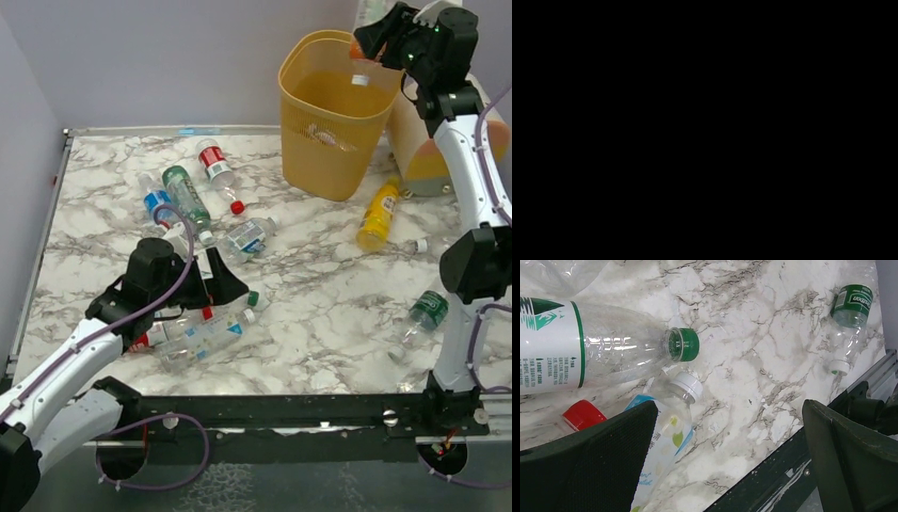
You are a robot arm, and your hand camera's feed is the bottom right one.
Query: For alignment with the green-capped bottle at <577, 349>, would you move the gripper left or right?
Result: left
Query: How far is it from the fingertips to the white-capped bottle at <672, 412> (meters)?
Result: approximately 0.080 m
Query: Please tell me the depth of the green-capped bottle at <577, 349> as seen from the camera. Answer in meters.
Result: approximately 0.160 m
